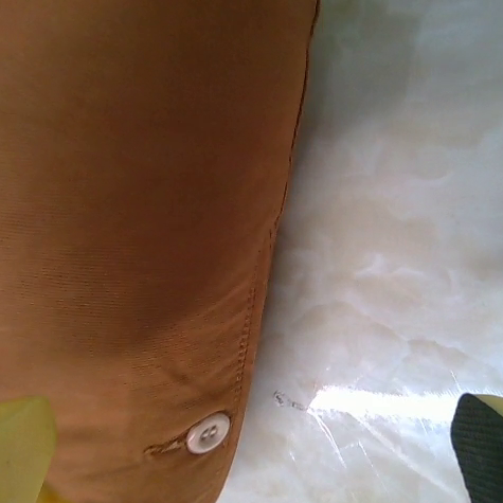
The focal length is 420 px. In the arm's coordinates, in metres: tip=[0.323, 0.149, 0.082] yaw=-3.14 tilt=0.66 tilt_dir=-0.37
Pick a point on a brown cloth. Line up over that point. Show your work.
Brown cloth: at (104, 143)
Spot straight below the gripper: (372, 320)
Gap right in the image ≈ -0.031 m
Gap up in the image ≈ 0.059 m
Image right, in the arm's axes = (cos(yaw), sin(yaw)) = (cos(-3.14), sin(-3.14)) = (-1.000, -0.002)
Image up, in the arm's axes = (-sin(yaw), cos(yaw)) = (0.002, -1.000)
Move = gap right × image right + gap up × image up = -0.031 × (-1.000, -0.002) + 0.059 × (0.002, -1.000) = (0.031, -0.059) m
New position = tip + move = (0.323, 0.149) + (0.031, -0.059) = (0.354, 0.090) m
Length of the move = √(0.031² + (-0.059)²) = 0.067 m
Lined up before the move (within 0.02 m)? 0.067 ≥ 0.02, so no
